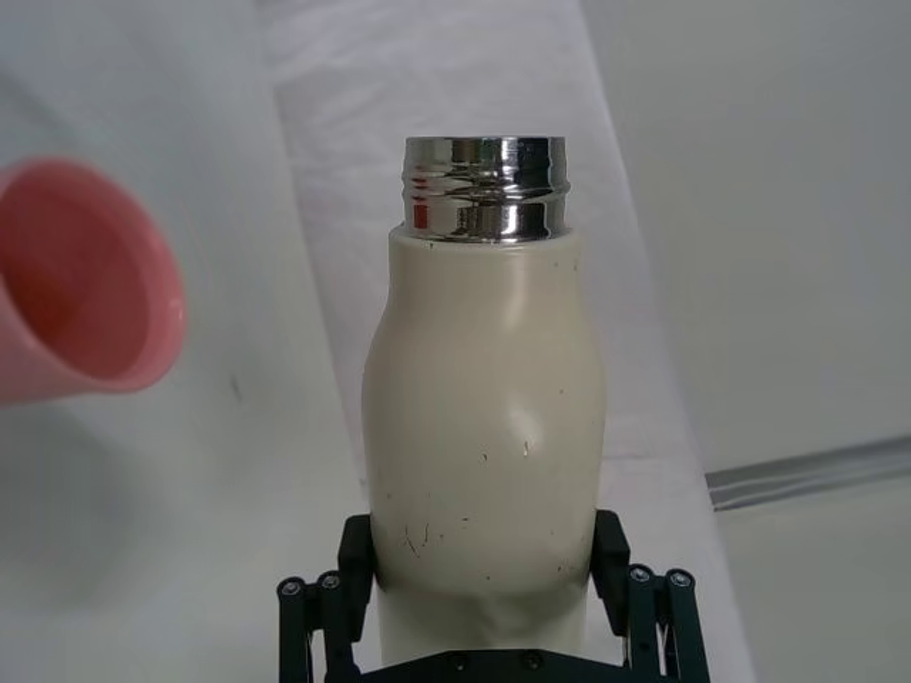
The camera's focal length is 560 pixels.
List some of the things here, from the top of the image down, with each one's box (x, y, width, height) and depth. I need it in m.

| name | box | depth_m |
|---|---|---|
| white cloth | [258, 0, 496, 683] | 0.582 |
| pink cup | [0, 158, 185, 248] | 0.187 |

